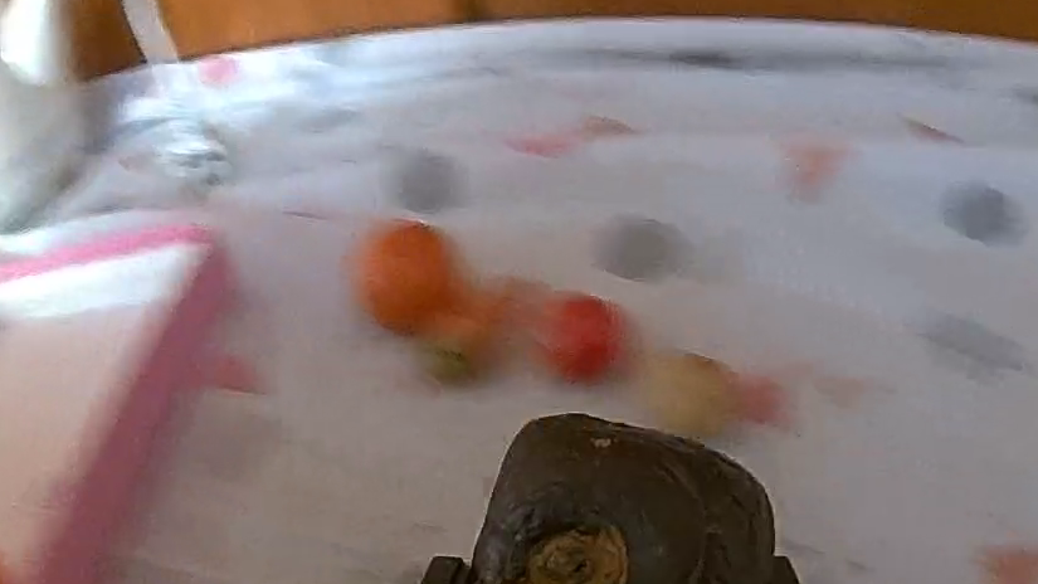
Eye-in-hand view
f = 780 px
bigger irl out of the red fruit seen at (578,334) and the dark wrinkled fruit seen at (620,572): the dark wrinkled fruit
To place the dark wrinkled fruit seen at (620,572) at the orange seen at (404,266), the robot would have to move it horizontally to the left in the image.
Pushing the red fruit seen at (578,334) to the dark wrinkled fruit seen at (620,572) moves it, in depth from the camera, closer
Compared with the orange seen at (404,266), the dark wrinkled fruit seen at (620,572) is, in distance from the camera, closer.
